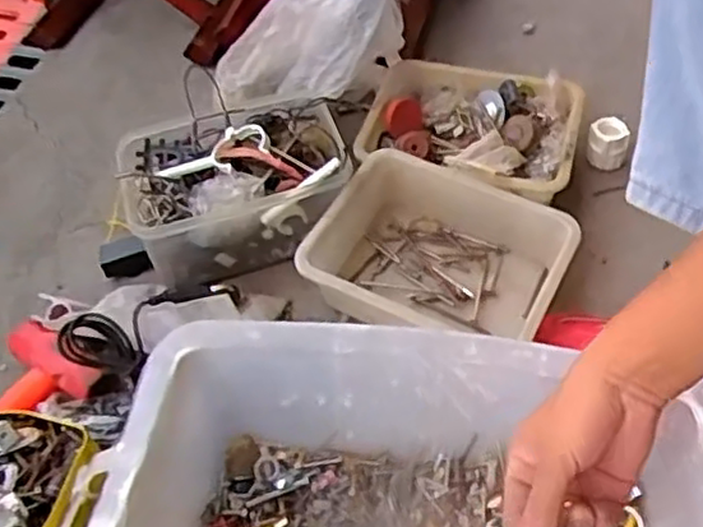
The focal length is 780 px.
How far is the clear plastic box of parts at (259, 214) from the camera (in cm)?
75.6
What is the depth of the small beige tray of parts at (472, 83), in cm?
80.1
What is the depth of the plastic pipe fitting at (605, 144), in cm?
81.0
